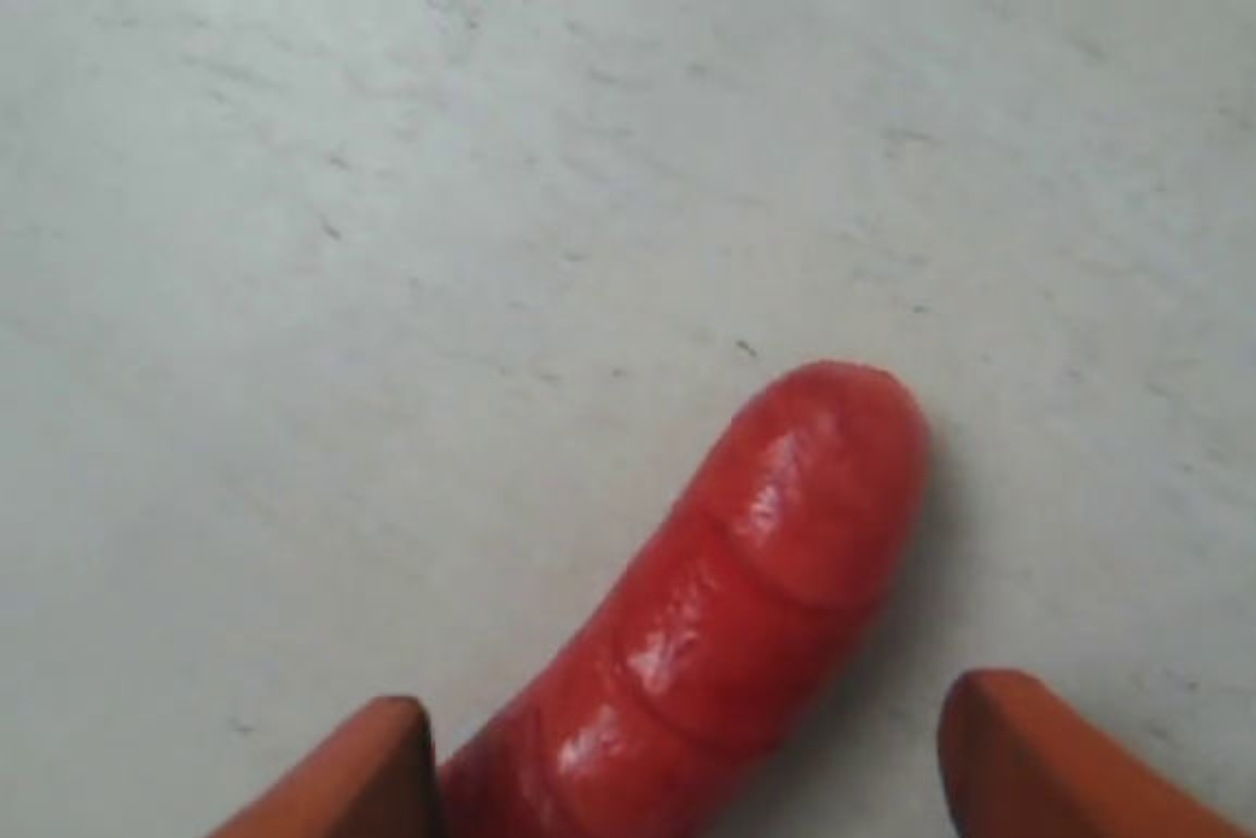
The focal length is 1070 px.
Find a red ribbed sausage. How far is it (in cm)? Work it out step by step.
Position in the image: (697, 651)
Endpoints: (590, 619), (761, 761)
Apparent span = √((761 − 590)² + (761 − 619)²) = 222 px
True span ≈ 2.6 cm
Depth = focal length × true span ÷ apparent span = 1070 × 2.6 ÷ 222 = 12.5 cm
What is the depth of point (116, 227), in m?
0.152
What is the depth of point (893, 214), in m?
0.143
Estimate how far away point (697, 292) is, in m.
0.146
